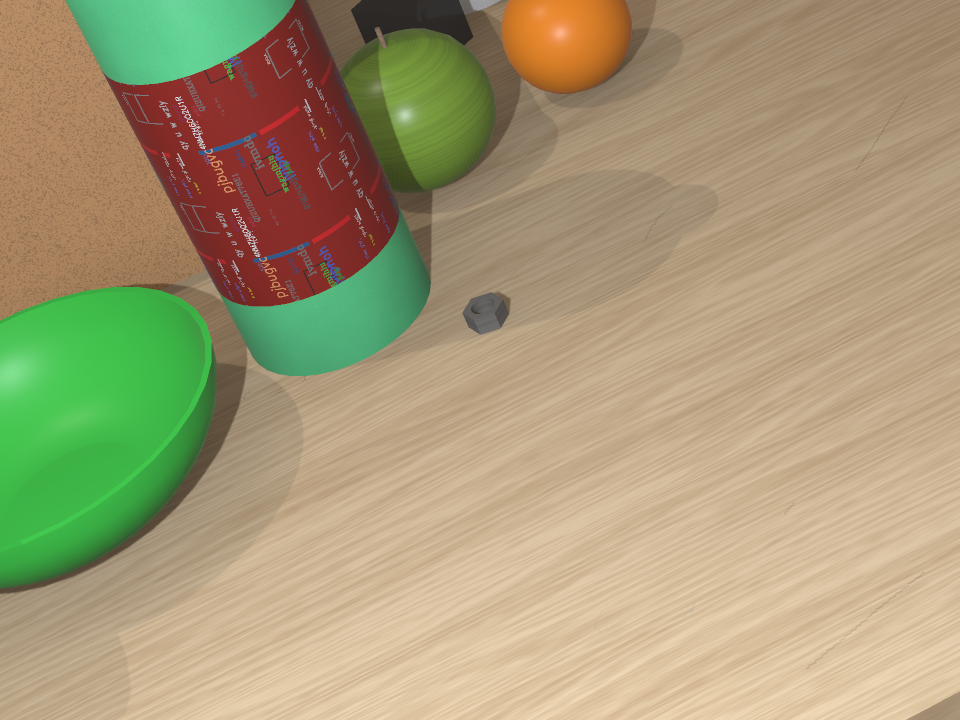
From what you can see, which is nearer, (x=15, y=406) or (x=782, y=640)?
(x=782, y=640)

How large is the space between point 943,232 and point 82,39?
1.265 feet

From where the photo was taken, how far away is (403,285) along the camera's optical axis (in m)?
0.912

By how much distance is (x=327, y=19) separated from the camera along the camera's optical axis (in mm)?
1177

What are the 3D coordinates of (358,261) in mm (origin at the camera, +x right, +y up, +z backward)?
(-51, 42, -890)

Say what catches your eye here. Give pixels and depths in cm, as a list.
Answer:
- nut (485, 313): 89.2 cm

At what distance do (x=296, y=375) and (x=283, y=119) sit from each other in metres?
0.127

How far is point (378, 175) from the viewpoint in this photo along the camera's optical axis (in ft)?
2.945

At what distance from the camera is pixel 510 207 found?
3.166ft

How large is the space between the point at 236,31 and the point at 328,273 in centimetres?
11.7

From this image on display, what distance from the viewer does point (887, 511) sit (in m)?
0.734

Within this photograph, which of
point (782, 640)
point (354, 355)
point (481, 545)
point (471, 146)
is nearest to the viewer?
point (782, 640)

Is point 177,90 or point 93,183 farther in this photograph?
point 93,183

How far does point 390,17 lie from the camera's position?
1.099 meters

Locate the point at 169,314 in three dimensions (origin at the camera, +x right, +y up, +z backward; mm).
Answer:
(-134, 20, -910)

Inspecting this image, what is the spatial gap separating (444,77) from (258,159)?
0.138 m

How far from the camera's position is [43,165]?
96.5 centimetres

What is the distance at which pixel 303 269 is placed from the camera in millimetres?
880
